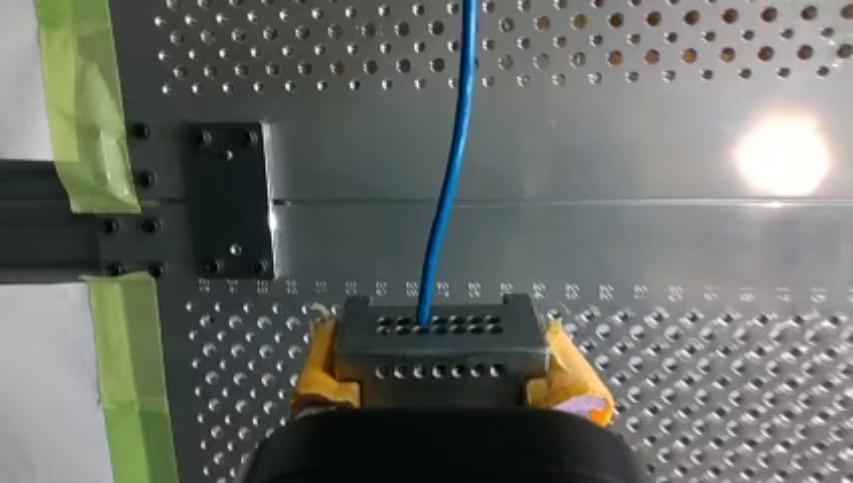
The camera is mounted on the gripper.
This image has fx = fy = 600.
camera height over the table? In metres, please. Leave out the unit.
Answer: 0.369
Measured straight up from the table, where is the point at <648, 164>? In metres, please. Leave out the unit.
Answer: 0.000
